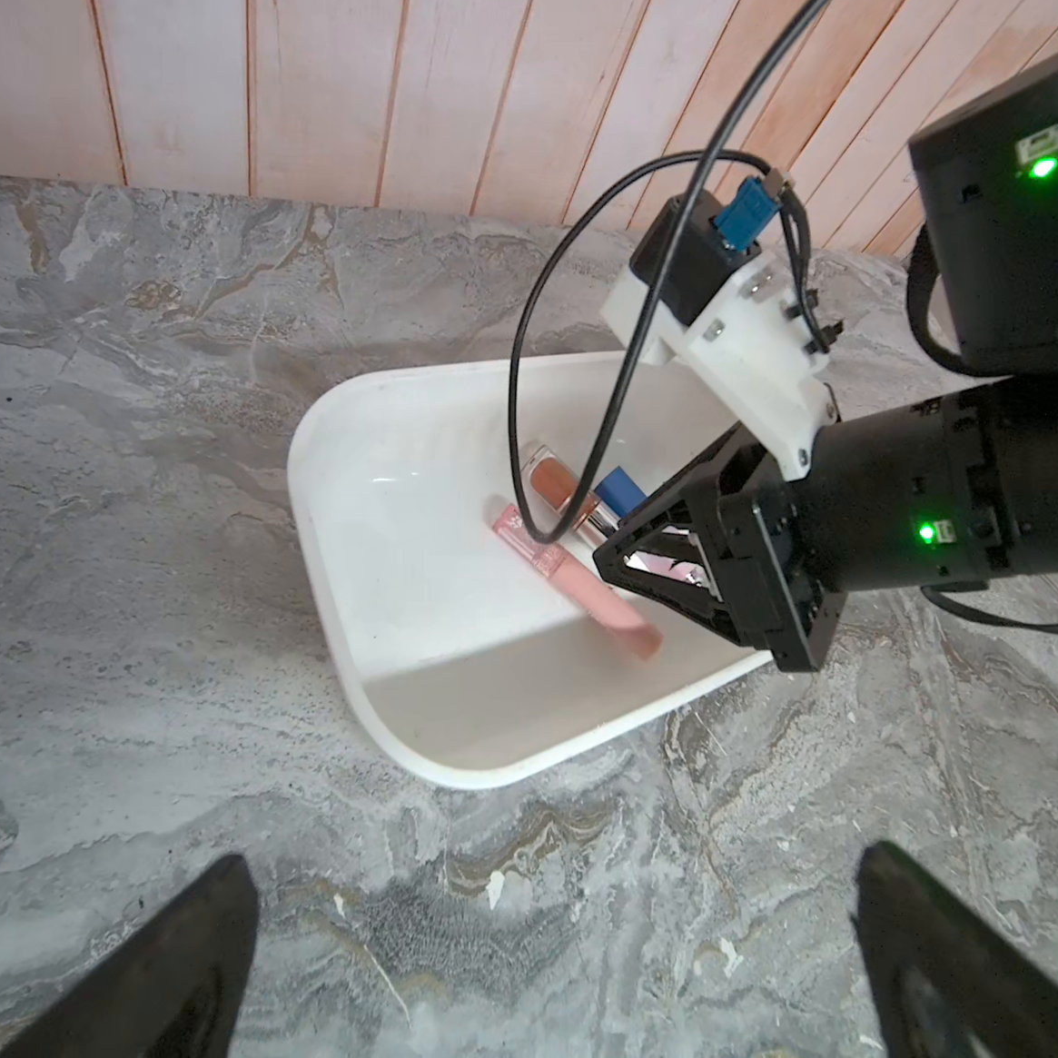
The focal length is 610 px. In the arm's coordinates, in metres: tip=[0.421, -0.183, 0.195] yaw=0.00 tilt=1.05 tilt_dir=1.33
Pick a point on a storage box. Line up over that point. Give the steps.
Storage box: pixel (306, 496)
Where the gripper would land: (384, 895)
Offset right in the image ≈ -0.054 m
Offset up in the image ≈ 0.117 m
Image right, in the arm's axes = (cos(yaw), sin(yaw)) = (cos(0.00), sin(0.00)) = (1.000, 0.000)
Image up, in the arm's axes = (-sin(yaw), cos(yaw)) = (0.000, 1.000)
Move = offset right × image right + offset up × image up = -0.054 × (1.000, 0.000) + 0.117 × (0.000, 1.000) = (-0.054, 0.117) m
New position = tip + move = (0.421, -0.183) + (-0.054, 0.117) = (0.367, -0.066) m
Distance to move = √((-0.054)² + 0.117²) = 0.129 m
Lined up to begin with (within 0.02 m)? 0.129 ≥ 0.02, so no
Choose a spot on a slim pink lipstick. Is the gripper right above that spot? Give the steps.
Slim pink lipstick: pixel (551, 568)
Where the gripper would land: (384, 895)
Offset right in the image ≈ 0.057 m
Offset up in the image ≈ 0.127 m
Image right, in the arm's axes = (cos(yaw), sin(yaw)) = (cos(0.00), sin(0.00)) = (1.000, 0.000)
Image up, in the arm's axes = (-sin(yaw), cos(yaw)) = (0.000, 1.000)
Move = offset right × image right + offset up × image up = 0.057 × (1.000, 0.000) + 0.127 × (0.000, 1.000) = (0.057, 0.127) m
New position = tip + move = (0.421, -0.183) + (0.057, 0.127) = (0.478, -0.056) m
Distance to move = √(0.057² + 0.127²) = 0.139 m
Lined up (within 0.02 m)? 0.139 ≥ 0.02, so no
